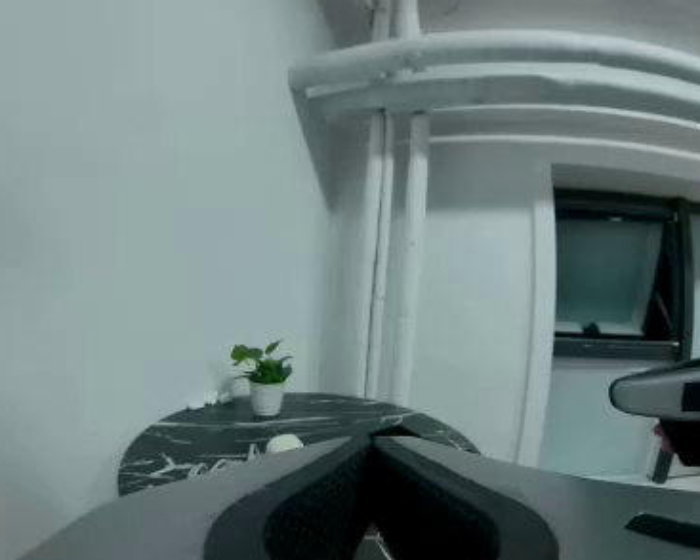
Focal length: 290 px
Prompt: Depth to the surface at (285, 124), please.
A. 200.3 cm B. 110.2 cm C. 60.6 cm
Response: B

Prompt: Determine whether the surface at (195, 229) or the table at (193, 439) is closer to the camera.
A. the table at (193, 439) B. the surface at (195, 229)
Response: A

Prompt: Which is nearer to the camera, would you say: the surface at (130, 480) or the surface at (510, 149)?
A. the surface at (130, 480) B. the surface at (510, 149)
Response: A

